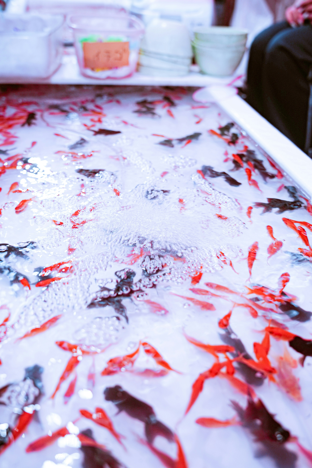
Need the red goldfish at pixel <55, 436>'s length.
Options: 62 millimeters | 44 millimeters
62 millimeters
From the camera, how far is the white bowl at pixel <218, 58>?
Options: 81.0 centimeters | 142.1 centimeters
81.0 centimeters
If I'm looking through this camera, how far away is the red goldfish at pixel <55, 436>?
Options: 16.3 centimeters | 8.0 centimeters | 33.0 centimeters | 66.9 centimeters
33.0 centimeters
